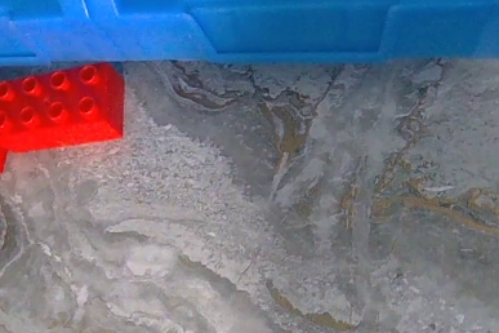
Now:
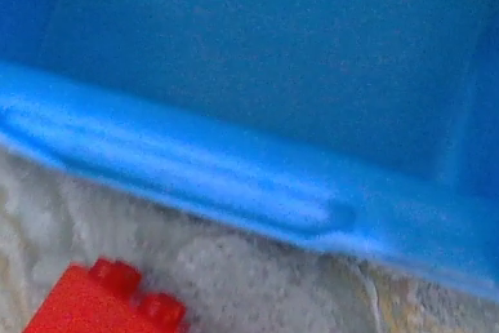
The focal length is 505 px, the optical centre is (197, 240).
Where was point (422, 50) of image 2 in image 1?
out of view
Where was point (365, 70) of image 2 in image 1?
out of view
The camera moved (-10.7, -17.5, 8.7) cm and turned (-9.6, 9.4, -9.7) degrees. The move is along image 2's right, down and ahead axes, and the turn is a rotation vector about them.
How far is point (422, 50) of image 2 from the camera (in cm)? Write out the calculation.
Same point in image 1: out of view, so can't triangulate
Estimated depth ≈ 14.4 cm
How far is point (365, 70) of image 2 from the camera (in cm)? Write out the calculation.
Same point in image 1: out of view, so can't triangulate
Estimated depth ≈ 14.6 cm
